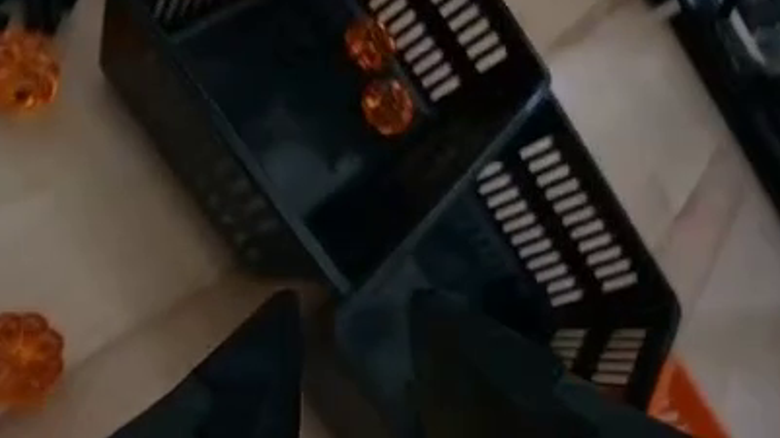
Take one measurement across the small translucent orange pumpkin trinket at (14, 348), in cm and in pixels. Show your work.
Actual size ≈ 2.3 cm
Edges: (14, 312), (14, 405)
Apparent size = 405 - 312 = 93 px
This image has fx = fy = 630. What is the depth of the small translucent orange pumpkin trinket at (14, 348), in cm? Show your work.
Depth = focal length · actual size / apparent size = 630 · 2.3 / 93 = 15.6 cm
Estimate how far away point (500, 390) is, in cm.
6.8
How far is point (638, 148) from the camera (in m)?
0.411
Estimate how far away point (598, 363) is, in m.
0.253
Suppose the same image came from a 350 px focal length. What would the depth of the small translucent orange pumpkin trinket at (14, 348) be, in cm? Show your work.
Depth = focal length · actual size / apparent size = 350 · 2.3 / 93 = 8.7 cm
